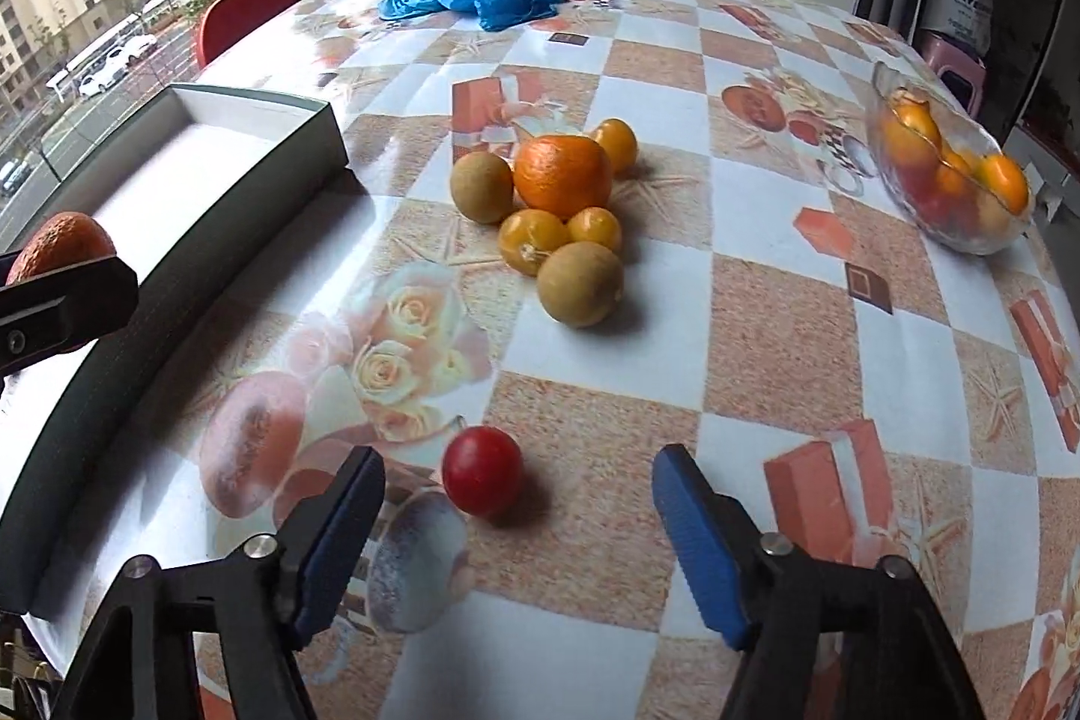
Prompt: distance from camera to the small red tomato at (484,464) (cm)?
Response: 11.0

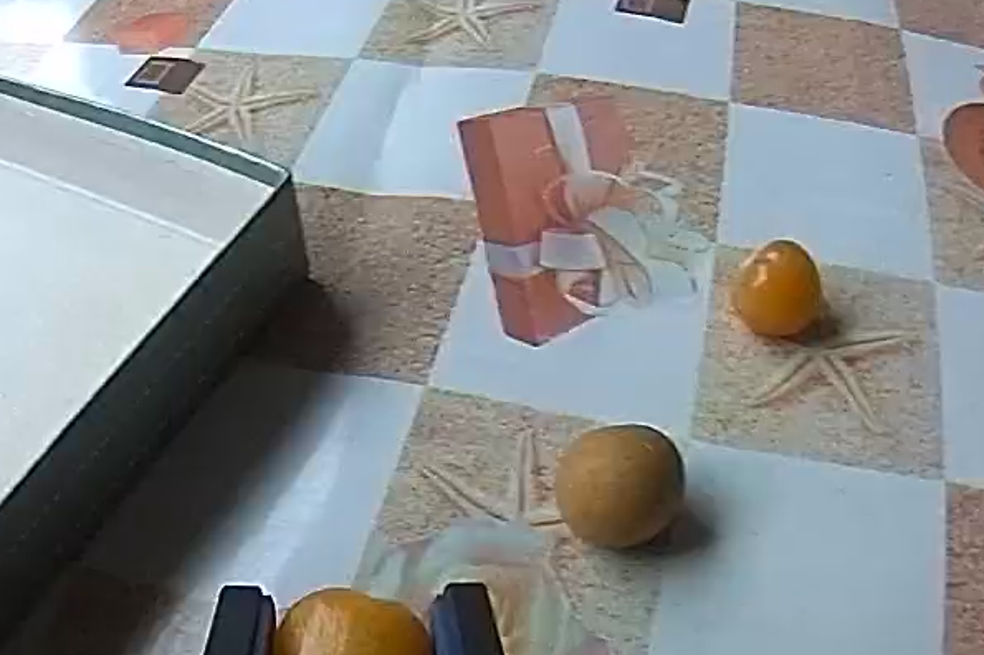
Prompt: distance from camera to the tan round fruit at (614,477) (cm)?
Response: 19.7

